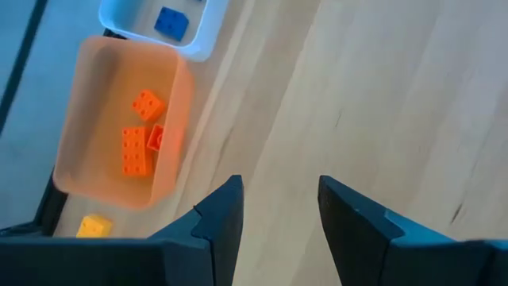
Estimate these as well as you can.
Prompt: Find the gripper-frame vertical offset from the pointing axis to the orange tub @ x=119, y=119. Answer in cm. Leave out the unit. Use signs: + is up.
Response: -3.3

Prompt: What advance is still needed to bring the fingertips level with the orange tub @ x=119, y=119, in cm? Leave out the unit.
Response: 25.9

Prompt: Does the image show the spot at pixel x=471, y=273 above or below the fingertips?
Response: Below

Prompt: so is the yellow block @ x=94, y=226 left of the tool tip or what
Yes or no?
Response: Yes

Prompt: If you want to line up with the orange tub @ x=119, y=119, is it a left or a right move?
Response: left

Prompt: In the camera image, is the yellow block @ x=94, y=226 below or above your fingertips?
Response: Below

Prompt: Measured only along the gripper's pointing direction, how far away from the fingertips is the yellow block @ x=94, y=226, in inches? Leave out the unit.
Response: 7.7

